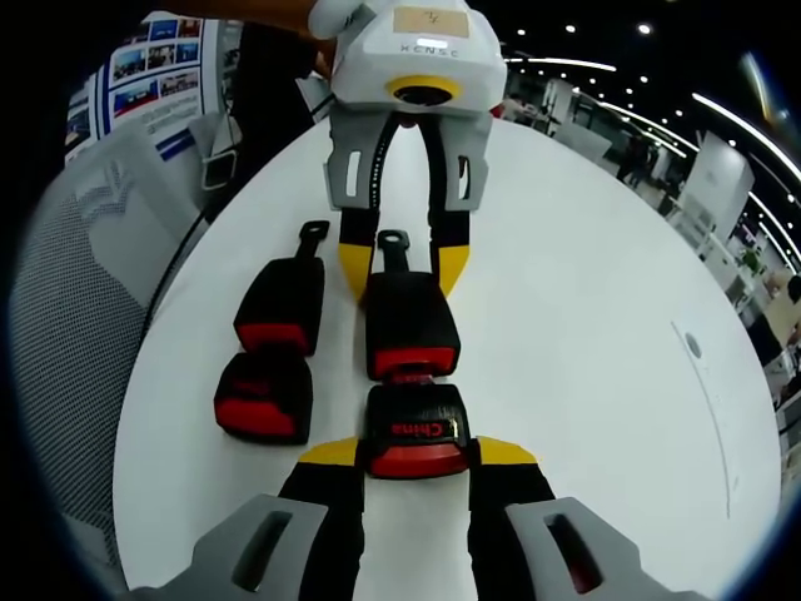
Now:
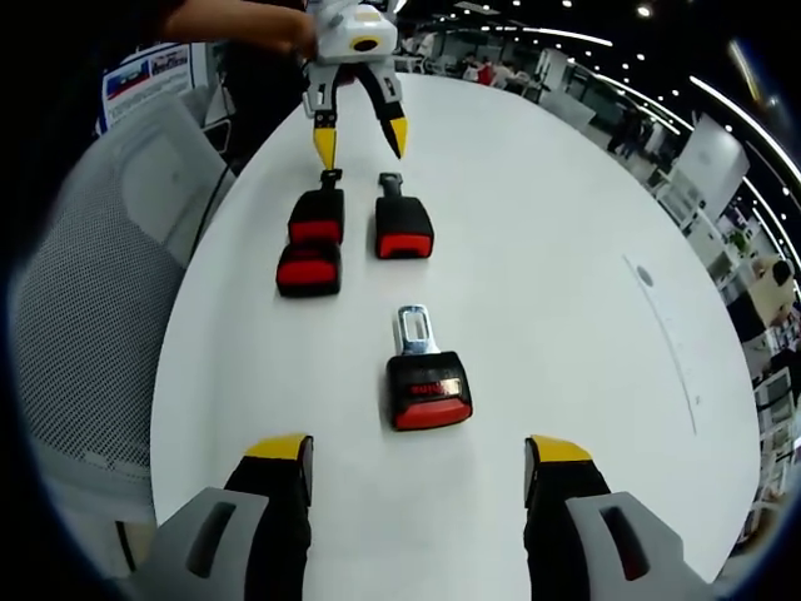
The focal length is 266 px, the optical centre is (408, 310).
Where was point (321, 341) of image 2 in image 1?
hidden
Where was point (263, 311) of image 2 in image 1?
[211, 446]
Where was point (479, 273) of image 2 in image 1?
[521, 396]
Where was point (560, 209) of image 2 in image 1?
[605, 271]
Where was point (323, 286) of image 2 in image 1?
[282, 436]
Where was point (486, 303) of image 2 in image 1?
[528, 446]
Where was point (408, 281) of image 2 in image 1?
hidden
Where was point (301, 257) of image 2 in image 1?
[244, 392]
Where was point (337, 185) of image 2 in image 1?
[318, 250]
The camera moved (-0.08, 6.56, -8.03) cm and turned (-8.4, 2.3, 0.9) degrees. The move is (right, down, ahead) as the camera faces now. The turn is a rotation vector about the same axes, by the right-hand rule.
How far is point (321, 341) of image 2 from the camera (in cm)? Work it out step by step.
In image 1: hidden, so can't triangulate
Depth ≈ 18.9 cm
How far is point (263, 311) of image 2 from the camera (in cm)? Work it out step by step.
In image 1: (211, 446)
Lens distortion: too large to triangulate
Depth ≈ 19.6 cm
